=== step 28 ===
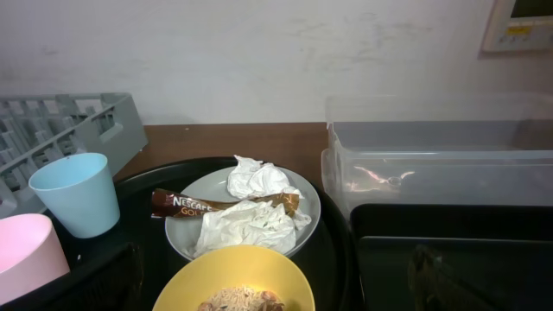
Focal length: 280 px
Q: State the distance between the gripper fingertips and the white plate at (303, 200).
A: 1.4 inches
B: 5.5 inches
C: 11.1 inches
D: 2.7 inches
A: C
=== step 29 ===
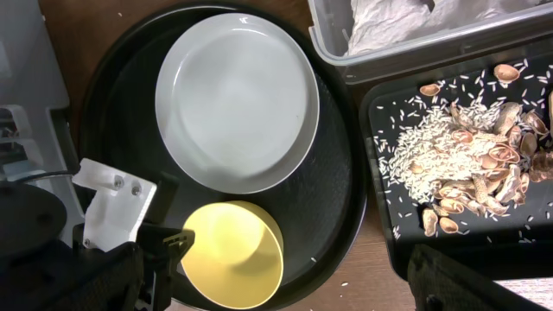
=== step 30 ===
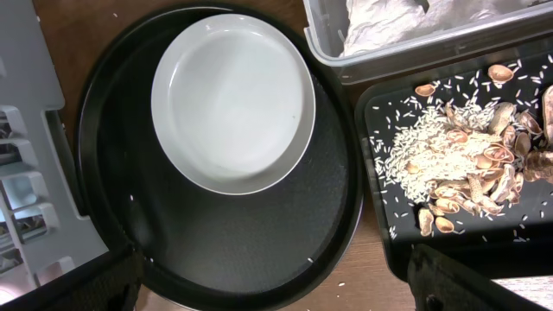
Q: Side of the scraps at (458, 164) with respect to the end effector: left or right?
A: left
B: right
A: B
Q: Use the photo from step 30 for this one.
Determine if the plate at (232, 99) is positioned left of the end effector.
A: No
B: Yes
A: B
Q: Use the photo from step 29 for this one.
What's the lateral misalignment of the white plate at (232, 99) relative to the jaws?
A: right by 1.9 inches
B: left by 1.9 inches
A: B
